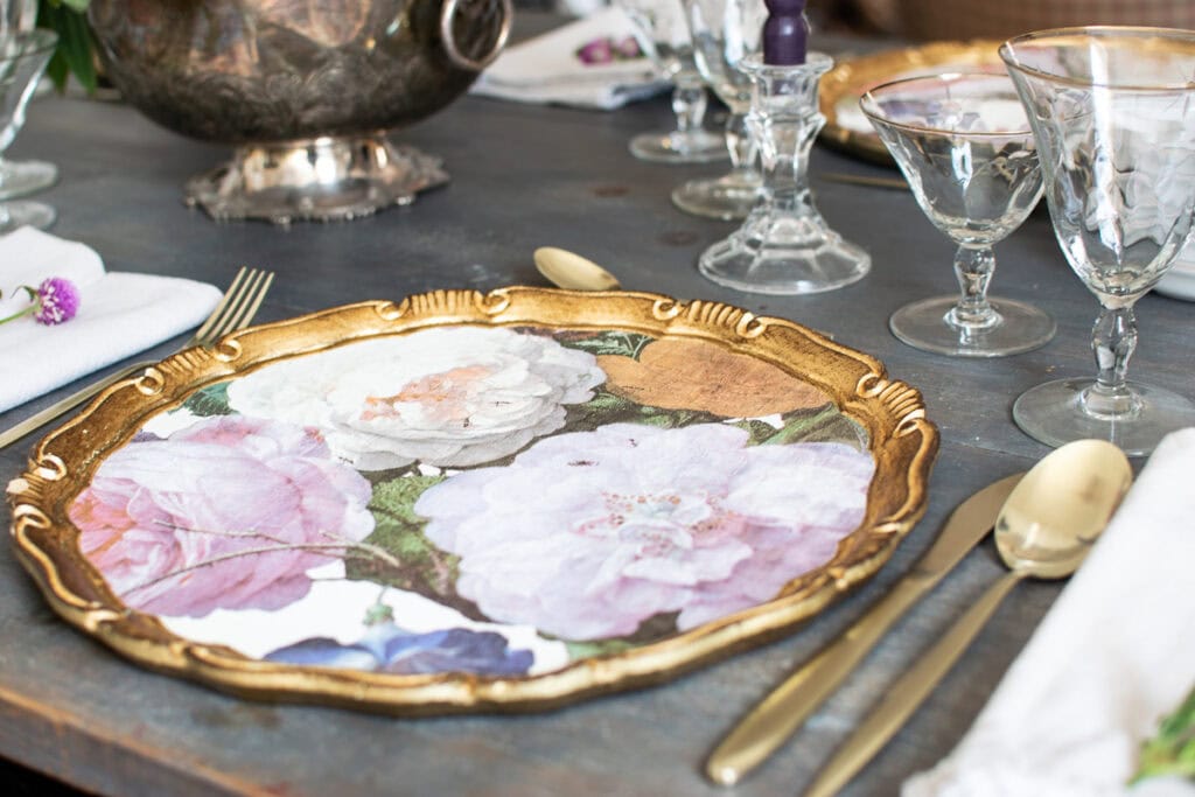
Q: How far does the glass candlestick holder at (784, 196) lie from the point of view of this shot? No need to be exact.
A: 98 cm
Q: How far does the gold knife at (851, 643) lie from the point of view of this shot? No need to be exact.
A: 66 cm
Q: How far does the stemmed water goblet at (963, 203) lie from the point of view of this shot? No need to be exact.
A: 86 cm
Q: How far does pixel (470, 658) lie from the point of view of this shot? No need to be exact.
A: 66 cm
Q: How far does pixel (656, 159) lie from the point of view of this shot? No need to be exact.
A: 119 cm
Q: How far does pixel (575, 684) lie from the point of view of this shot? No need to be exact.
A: 64 cm
